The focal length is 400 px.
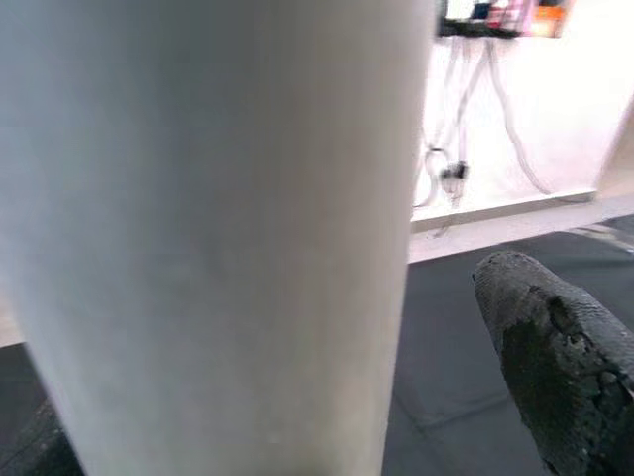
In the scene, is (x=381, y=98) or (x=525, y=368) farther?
(x=525, y=368)

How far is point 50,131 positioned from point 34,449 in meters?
0.049

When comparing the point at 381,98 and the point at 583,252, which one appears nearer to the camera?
the point at 381,98

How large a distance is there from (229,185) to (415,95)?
21 millimetres

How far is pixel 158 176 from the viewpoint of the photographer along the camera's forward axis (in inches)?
1.19

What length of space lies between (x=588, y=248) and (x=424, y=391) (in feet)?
0.950

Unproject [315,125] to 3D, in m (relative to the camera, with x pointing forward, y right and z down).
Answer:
(0.032, 0.000, -0.009)

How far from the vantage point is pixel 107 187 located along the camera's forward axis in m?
0.030

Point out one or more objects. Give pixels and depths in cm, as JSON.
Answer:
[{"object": "leg", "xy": [217, 228], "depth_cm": 3.3}]

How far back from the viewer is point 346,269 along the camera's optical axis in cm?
4.0

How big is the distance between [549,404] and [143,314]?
0.209 feet

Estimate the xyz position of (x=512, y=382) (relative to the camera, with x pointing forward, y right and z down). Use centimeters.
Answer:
(7.5, 3.7, 2.8)

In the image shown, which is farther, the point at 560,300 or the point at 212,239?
the point at 560,300

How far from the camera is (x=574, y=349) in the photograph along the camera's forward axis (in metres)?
0.062

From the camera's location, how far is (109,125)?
0.094 ft

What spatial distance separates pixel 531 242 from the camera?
1.428 feet

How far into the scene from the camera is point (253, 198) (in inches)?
1.29

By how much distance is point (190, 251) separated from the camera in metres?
0.033
